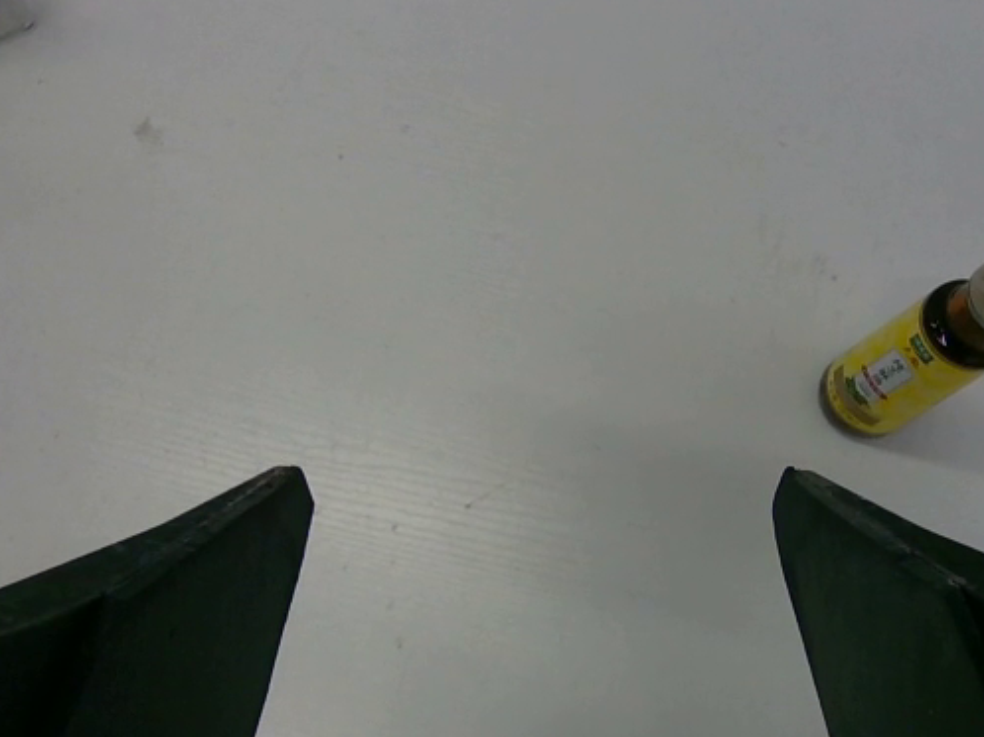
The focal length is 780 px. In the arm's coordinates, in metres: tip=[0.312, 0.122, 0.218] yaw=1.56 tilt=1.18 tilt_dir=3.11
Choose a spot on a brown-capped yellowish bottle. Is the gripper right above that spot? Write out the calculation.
Brown-capped yellowish bottle: at (963, 328)
Where the gripper would land: (521, 575)
Error right in the image: about 0.157 m
Error up in the image: about 0.077 m
Image right, in the arm's axes = (cos(yaw), sin(yaw)) = (cos(1.56), sin(1.56)) = (0.011, 1.000)
Image up, in the arm's axes = (-sin(yaw), cos(yaw)) = (-1.000, 0.011)
Move = error right * image right + error up * image up = 0.157 * (0.011, 1.000) + 0.077 * (-1.000, 0.011) = (-0.075, 0.158) m
Target = tip + move = (0.312, 0.122) + (-0.075, 0.158) = (0.237, 0.280) m
Length of the move = sqrt((-0.075)^2 + 0.158^2) = 0.175 m
Lined up (within 0.02 m)? 0.175 >= 0.02, so no
